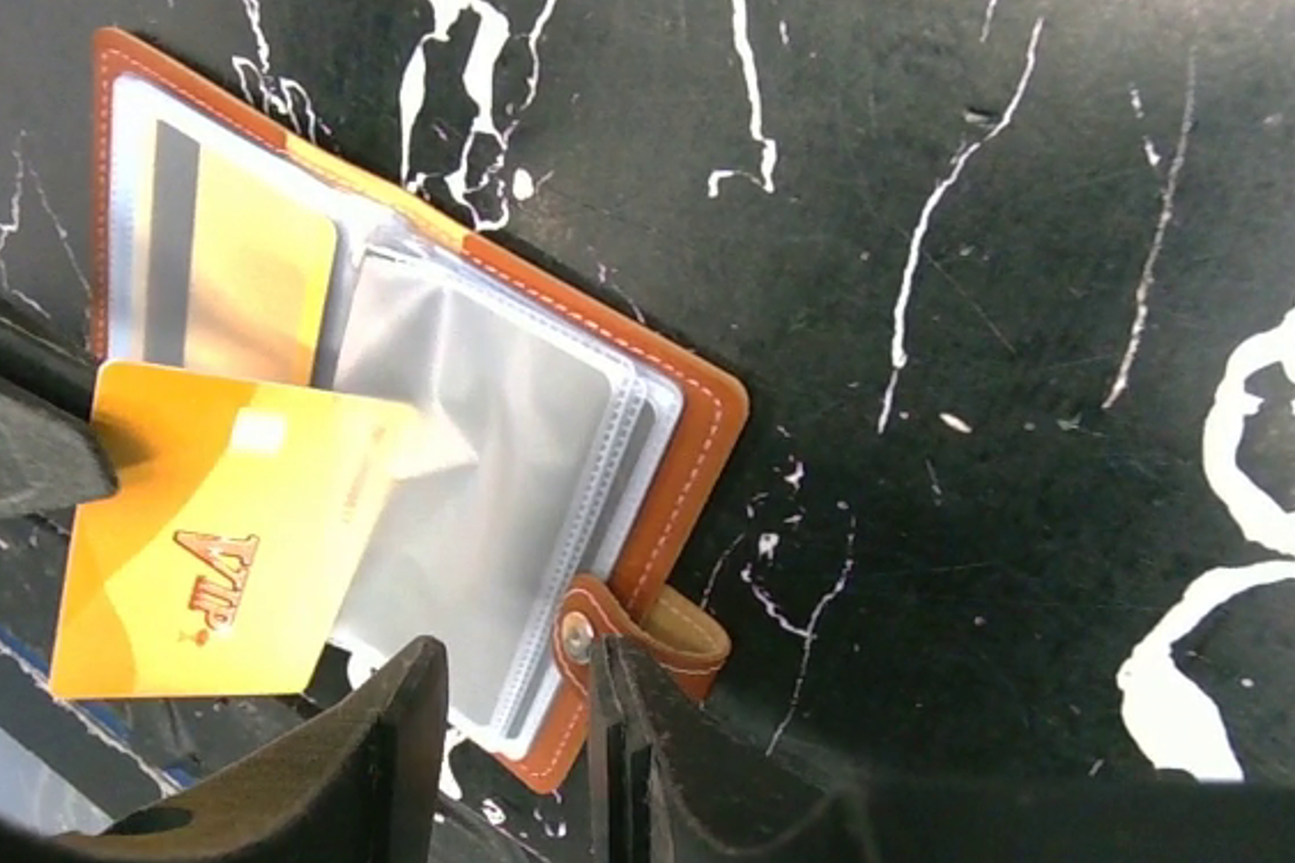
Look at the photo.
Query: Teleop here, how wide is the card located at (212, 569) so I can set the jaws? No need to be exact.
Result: I'd estimate 5 cm.
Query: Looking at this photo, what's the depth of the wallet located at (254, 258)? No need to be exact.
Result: It's roughly 18 cm from the lens.
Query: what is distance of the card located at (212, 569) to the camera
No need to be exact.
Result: That's 17 cm.
